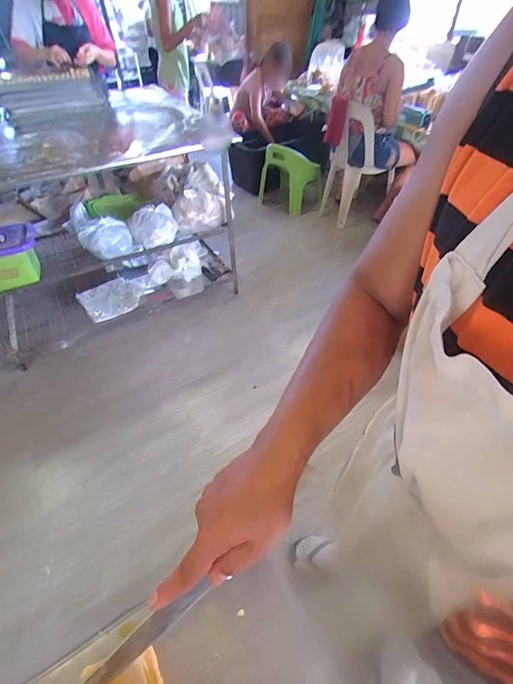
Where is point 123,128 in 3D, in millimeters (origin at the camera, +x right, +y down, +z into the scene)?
(-733, -1176, 1845)

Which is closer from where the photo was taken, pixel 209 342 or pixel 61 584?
pixel 61 584

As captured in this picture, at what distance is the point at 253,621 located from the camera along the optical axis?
33.1cm

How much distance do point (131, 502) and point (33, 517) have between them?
1.180 ft

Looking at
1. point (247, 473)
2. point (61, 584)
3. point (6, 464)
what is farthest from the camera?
point (6, 464)

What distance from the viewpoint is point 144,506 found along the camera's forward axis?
4.053 feet

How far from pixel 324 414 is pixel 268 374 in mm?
1343

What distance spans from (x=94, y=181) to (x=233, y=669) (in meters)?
2.595

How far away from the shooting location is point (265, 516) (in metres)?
0.278

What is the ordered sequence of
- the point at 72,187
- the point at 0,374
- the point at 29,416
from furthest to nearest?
the point at 72,187, the point at 0,374, the point at 29,416

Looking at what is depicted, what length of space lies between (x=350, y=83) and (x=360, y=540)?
110.11 inches

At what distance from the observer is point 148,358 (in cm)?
175.7

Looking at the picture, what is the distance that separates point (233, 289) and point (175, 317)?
1.331 feet

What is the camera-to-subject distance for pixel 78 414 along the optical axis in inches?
61.39

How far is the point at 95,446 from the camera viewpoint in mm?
1438

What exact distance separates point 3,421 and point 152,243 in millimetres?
1085

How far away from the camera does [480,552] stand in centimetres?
24.2

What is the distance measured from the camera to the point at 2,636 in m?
1.012

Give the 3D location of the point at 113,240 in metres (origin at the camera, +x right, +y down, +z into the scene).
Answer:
(-0.671, -0.479, 1.577)

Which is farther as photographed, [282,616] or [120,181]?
[120,181]

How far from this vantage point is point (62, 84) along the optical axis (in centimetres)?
200.1

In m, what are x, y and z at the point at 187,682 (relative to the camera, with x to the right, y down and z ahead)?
(-0.062, 0.304, 0.299)
